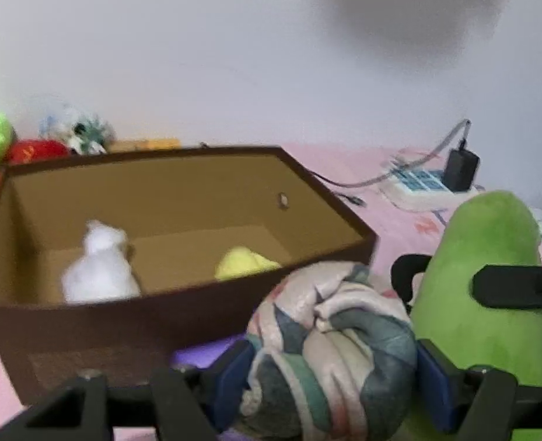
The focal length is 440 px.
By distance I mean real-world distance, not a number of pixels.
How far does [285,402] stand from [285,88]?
26.55 inches

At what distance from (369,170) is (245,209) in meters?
0.313

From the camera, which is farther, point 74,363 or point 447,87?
point 447,87

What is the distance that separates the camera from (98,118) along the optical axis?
0.615 m

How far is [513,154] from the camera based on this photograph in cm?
99.1

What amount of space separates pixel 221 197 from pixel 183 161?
69 millimetres

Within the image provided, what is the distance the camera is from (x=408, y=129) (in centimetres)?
85.4

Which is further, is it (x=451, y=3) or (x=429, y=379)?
(x=451, y=3)

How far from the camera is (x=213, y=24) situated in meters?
0.632

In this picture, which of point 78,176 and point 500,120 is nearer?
point 78,176

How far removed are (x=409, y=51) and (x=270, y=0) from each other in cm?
29.3

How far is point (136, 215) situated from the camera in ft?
1.547

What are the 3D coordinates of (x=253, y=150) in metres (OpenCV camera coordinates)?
(-0.021, -0.079, 0.496)

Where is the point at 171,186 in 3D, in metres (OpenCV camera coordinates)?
(-0.111, -0.038, 0.474)

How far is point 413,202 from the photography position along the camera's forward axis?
650 millimetres

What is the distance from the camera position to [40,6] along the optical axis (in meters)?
0.526

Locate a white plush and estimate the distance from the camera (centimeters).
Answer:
(99, 265), 37.5 centimeters

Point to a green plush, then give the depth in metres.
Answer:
(484, 338), 0.135 metres

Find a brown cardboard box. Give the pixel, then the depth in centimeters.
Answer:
(187, 316), 29.0 centimeters

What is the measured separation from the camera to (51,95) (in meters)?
0.605
